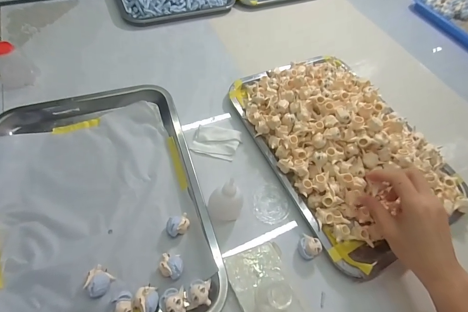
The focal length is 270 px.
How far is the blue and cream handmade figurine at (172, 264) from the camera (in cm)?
31.3
